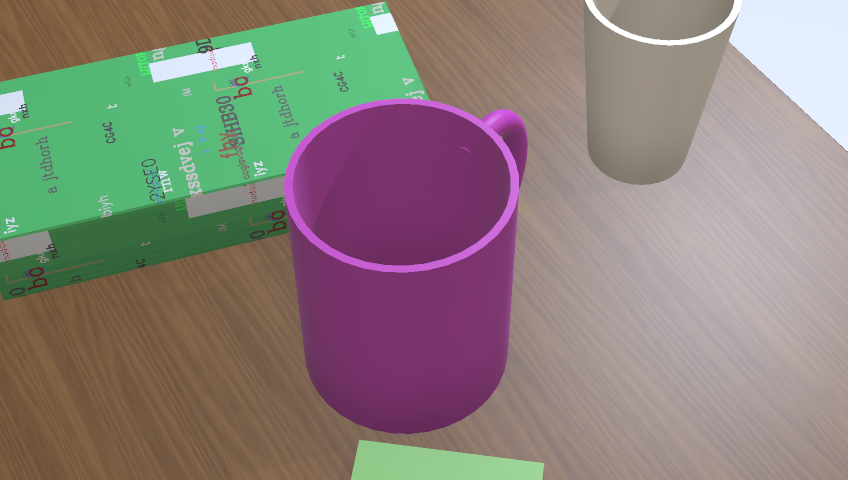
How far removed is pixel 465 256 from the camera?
470 mm

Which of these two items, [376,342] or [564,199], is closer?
[376,342]

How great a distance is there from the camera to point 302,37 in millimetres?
636

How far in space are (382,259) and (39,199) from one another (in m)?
0.145

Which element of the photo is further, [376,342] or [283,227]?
[283,227]

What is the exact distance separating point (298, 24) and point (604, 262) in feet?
0.592

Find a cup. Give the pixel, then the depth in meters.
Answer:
[650,80], 0.568 meters

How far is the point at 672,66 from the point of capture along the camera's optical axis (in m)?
0.560

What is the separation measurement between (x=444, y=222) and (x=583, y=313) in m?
0.072

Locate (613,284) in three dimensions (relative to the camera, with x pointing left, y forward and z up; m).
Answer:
(-0.081, 0.590, -0.019)

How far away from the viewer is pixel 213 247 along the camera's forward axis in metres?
0.601

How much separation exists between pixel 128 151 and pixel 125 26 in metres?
0.132

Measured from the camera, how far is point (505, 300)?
518 mm

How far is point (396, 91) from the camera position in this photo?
612 millimetres

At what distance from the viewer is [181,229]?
0.587 m

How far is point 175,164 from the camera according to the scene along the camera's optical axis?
58.5 cm

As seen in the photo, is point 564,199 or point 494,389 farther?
point 564,199

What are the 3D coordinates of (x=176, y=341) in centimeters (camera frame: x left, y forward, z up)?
(10.3, 57.3, -4.2)
